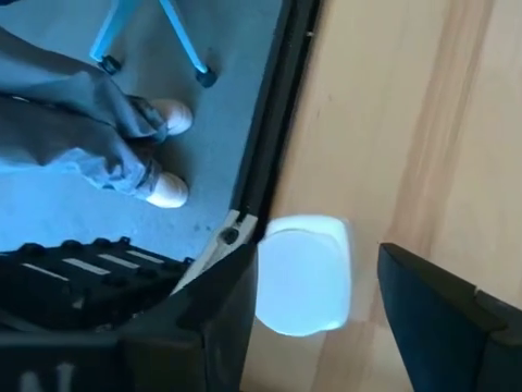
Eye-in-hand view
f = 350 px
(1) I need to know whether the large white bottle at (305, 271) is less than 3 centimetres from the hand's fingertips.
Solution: yep
